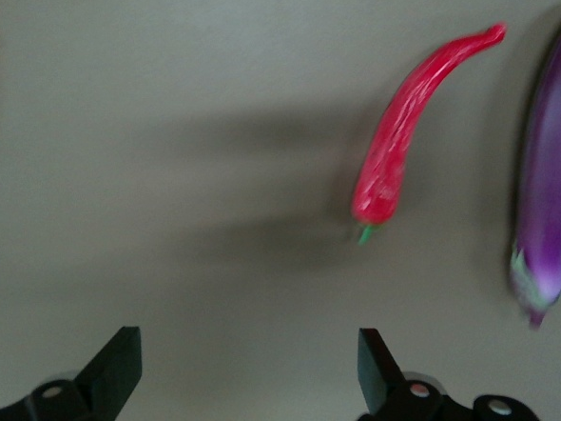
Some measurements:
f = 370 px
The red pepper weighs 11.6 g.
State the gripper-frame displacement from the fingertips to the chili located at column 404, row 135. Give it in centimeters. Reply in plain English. The TCP reaches the chili located at column 404, row 135 after a tool-frame translation of 10.0 centimetres to the right, 9.6 centimetres up and 9.7 centimetres forward.
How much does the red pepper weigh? The red pepper weighs 11.6 g.
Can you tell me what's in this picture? A red chili and part of a purple eggplant lie on a plain pale surface, with two black gripper fingers at the bottom edge.
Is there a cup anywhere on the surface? No, there is no cup in view.
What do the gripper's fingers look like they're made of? Black plastic or metal
